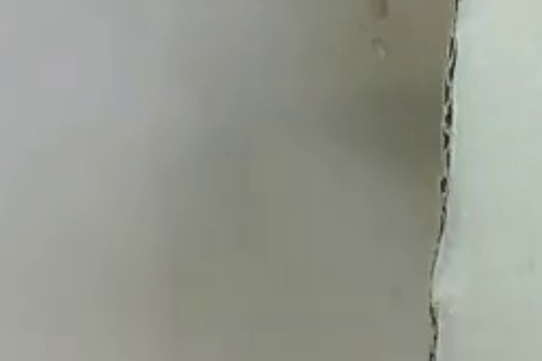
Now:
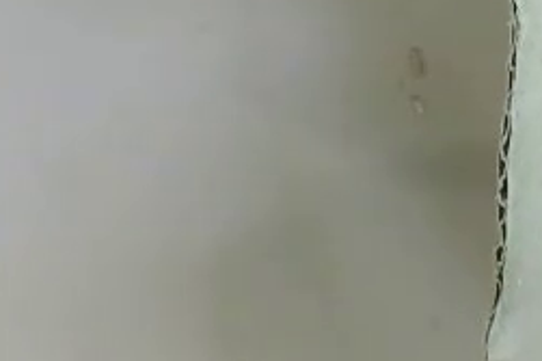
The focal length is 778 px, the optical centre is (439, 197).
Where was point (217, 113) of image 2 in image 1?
[157, 59]
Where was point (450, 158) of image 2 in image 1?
[410, 109]
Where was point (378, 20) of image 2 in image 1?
out of view
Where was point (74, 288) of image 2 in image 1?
[3, 252]
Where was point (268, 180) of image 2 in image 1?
[213, 132]
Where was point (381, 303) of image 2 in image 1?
[334, 267]
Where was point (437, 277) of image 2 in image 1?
[395, 238]
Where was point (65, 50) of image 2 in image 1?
out of view
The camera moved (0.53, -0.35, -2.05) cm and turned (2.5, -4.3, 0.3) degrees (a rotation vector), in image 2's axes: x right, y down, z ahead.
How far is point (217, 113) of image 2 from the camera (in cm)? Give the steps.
Match in image 1: (157, 59)
Lens distortion: too large to triangulate
Estimated depth ≈ 25.2 cm
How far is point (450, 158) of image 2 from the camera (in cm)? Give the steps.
Match in image 1: (410, 109)
Lens distortion: small
Corrected for the turn = (410, 109) rotated by (-2.5, 4.3, -0.3) degrees = (468, 143)
Disparity in x = 468 - 450 = 18 px
Pixels from centre = 468 - 439 = 29 px
Depth = (focal length · move right - pixels from centre · move ahead) / disparity = (778 · 0.53 - 29 · (-2.05)) / 18 = (412.34 - (-59.45)) / 18 = 471.79 / 18 = 26.2 cm
